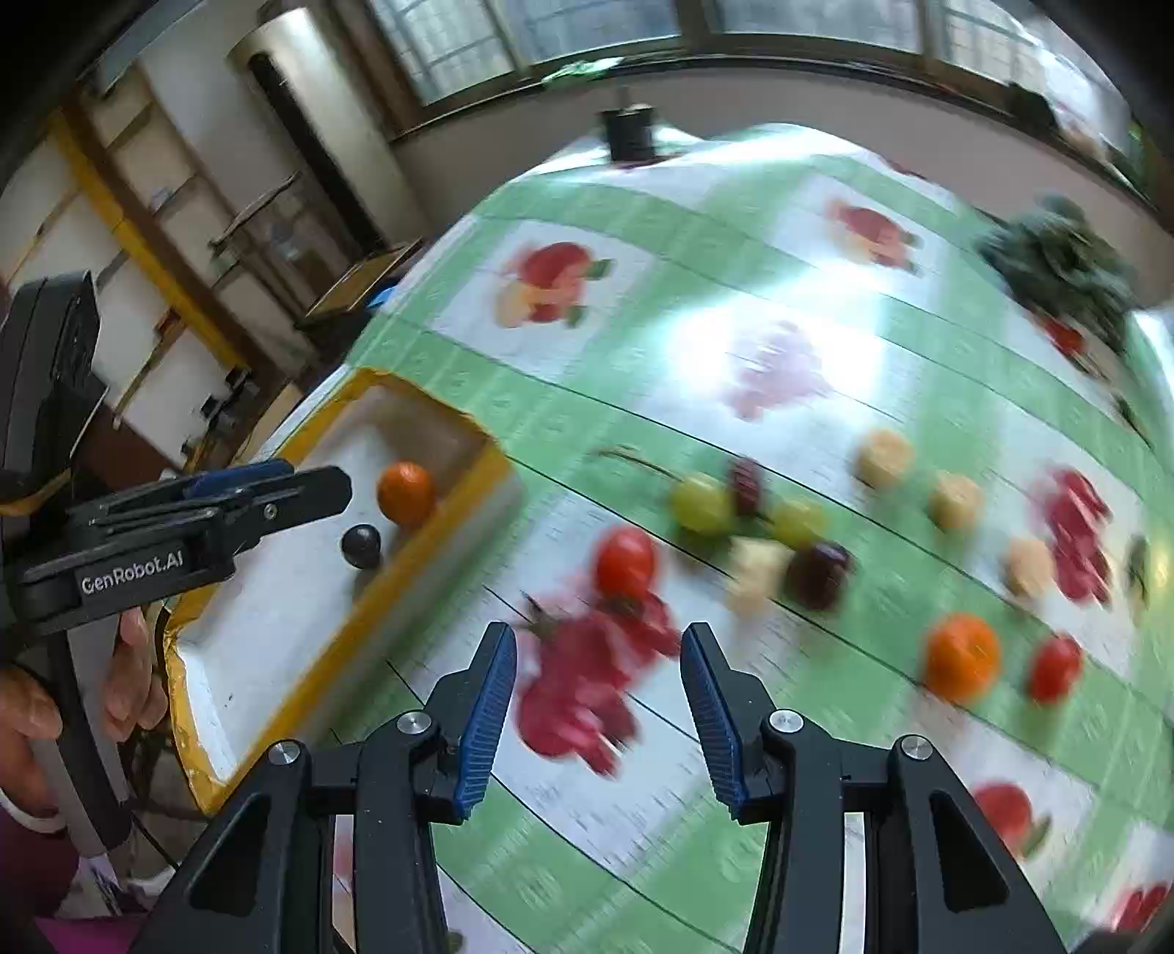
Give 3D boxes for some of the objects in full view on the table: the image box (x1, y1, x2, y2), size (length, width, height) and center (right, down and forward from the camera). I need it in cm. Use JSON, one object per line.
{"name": "beige food chunk", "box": [854, 429, 914, 490], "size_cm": [2.7, 2.5, 2.1], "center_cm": [14.3, -1.0, 18.7]}
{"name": "red cherry tomato", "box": [595, 526, 657, 600], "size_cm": [2.8, 2.4, 2.4], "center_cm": [1.8, 4.0, 19.5]}
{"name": "green grape", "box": [670, 473, 734, 536], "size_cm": [2.8, 2.3, 2.1], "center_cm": [5.4, 1.5, 20.2]}

